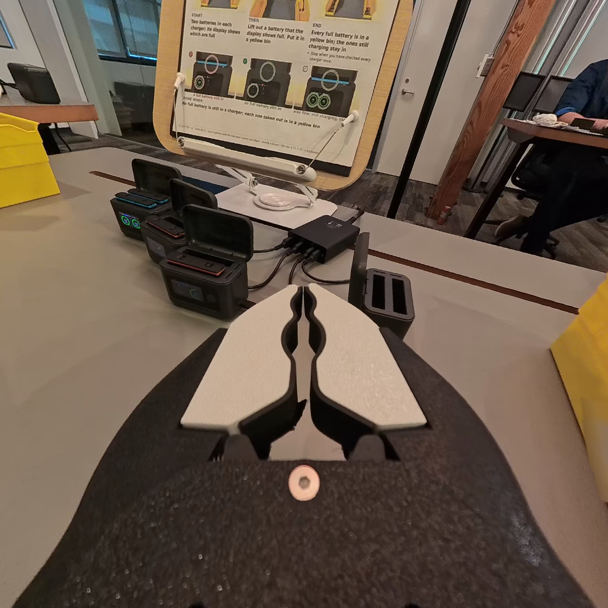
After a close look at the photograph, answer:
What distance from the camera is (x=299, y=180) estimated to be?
13.99 inches

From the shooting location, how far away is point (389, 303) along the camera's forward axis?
0.24 meters

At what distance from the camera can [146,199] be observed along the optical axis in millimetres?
336

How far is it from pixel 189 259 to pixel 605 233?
167.69 inches

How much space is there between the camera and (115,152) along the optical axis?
2.153 ft

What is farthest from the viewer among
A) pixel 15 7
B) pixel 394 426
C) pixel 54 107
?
pixel 15 7

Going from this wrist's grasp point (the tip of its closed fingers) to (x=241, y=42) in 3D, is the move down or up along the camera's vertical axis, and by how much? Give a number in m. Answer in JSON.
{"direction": "up", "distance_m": 0.337}

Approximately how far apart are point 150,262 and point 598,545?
460mm

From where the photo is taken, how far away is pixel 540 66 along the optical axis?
9.016 ft

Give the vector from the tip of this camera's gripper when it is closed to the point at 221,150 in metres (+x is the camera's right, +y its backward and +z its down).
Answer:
(-0.115, -0.211, -0.205)

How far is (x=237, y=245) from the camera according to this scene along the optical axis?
10.57 inches

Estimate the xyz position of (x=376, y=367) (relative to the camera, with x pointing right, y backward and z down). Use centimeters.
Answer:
(2.3, -7.9, 2.0)

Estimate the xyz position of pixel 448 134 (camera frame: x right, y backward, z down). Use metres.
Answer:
(1.744, -3.070, -2.045)

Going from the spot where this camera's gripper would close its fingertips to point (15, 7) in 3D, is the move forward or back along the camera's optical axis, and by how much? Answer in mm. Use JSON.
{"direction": "forward", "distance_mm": 2438}

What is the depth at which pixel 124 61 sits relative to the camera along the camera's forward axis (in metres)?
3.47

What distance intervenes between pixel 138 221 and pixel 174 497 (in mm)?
375

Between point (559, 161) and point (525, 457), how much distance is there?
5.369 feet

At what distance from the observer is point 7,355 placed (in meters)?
0.21

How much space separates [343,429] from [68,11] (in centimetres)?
482.3

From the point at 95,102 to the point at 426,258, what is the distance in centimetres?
468.6

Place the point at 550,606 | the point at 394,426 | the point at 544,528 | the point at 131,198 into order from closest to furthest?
the point at 550,606, the point at 394,426, the point at 544,528, the point at 131,198

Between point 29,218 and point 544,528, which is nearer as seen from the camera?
point 544,528

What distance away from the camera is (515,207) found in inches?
121.69

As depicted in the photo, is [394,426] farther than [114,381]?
No

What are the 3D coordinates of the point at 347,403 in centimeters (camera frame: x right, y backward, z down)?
(1.2, -6.8, 2.7)

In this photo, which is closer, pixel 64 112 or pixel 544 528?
pixel 544 528

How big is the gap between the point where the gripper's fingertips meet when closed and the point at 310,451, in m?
0.12
